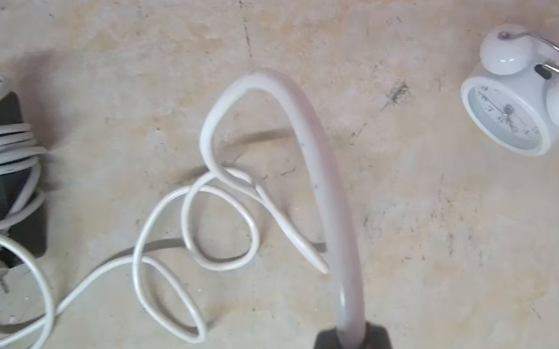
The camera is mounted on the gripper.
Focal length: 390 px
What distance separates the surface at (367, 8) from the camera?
~37.2 cm
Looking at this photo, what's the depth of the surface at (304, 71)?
~38.6 cm
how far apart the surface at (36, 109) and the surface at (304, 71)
~30.5 cm
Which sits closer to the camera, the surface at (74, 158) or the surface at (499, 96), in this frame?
The surface at (499, 96)
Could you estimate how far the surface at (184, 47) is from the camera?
~43.1 cm
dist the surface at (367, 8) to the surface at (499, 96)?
~16.8 cm
